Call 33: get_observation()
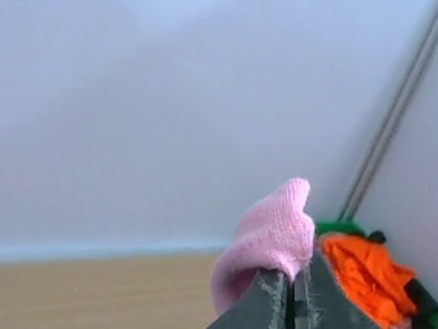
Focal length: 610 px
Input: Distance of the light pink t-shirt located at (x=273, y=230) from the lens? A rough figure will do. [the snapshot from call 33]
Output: Depth: 14 centimeters.
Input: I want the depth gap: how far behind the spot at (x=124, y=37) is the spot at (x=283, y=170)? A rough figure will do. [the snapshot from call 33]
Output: 29 centimeters more distance.
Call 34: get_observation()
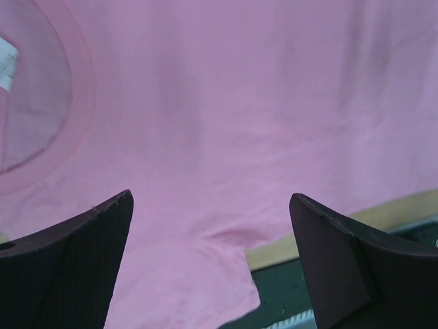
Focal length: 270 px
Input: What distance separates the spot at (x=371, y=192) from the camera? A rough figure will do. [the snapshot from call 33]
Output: About 132 centimeters from the camera.
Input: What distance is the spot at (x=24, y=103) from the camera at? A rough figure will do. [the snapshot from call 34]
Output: Maybe 22 centimeters.
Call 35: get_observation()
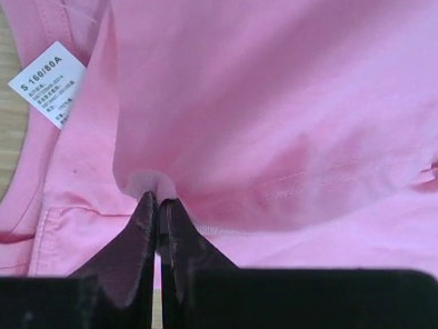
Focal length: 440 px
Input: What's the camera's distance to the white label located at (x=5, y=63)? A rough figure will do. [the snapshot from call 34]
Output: That's 21 centimeters.
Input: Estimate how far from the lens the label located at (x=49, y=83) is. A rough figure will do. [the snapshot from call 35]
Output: About 19 centimeters.
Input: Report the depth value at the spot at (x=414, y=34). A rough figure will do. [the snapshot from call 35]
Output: Estimated at 20 centimeters.
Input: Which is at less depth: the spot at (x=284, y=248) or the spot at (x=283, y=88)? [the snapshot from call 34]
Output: That would be the spot at (x=283, y=88).
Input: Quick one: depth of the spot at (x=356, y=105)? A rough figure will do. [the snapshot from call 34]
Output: That's 35 centimeters.
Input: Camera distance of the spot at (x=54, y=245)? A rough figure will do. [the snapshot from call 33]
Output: The depth is 106 centimeters.
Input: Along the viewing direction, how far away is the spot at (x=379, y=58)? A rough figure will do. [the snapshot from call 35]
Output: 20 centimeters or so.
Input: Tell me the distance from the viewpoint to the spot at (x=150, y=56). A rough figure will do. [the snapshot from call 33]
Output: Close to 96 centimeters.
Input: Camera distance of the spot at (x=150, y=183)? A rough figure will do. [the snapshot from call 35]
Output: Depth: 15 centimeters.
